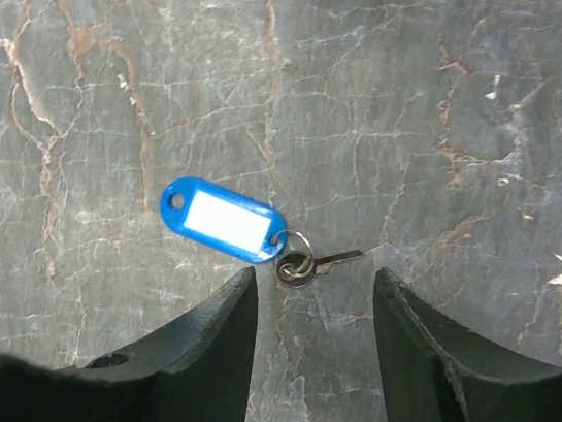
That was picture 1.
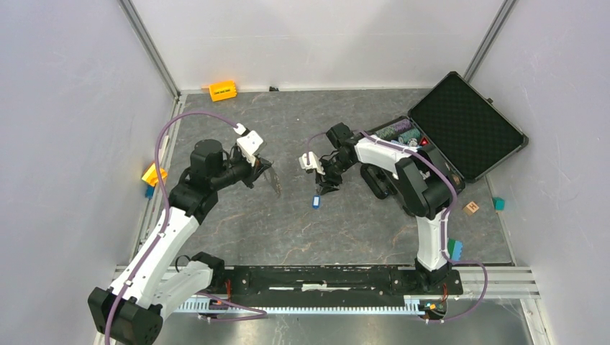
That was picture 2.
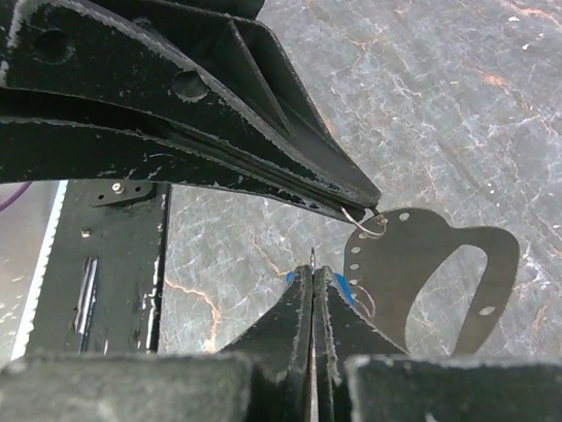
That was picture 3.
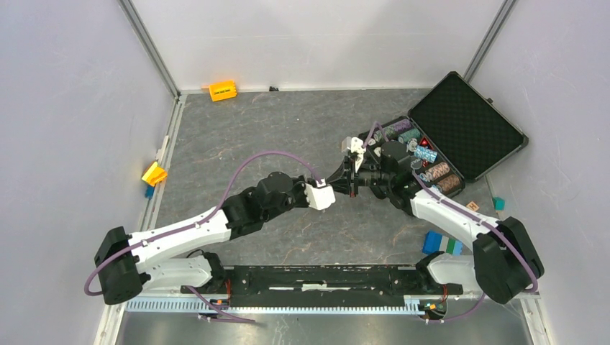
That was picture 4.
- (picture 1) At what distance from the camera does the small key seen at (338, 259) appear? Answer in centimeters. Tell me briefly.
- 16.5 cm, roughly.
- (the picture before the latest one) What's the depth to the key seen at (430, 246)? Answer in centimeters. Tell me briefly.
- Roughly 34.7 cm from the viewpoint.
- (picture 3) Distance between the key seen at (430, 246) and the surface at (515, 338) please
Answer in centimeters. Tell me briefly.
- Just about 9.2 cm.
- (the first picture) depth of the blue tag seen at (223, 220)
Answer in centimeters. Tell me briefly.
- The blue tag seen at (223, 220) sits about 16.6 cm away.
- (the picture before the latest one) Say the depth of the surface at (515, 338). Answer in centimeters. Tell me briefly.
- The depth is 29.0 cm.
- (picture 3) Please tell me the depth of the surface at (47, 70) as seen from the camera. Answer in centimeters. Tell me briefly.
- About 9.8 cm from the camera.
